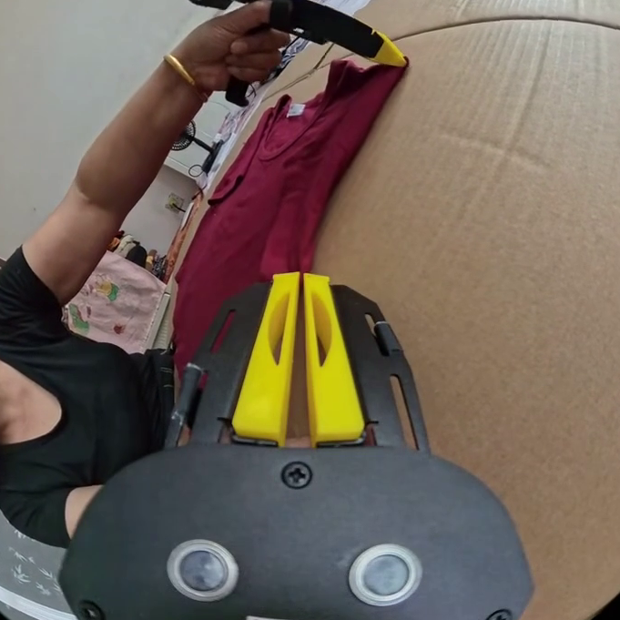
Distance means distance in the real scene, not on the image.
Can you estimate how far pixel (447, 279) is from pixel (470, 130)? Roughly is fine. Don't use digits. three hundred thirty-two millimetres
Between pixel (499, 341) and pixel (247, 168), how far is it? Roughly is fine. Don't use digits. one thousand five hundred sixty-nine millimetres
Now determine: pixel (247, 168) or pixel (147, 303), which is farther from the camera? pixel (147, 303)
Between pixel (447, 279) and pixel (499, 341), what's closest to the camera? pixel (499, 341)
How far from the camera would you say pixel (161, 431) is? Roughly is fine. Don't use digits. one thousand four hundred forty-eight millimetres
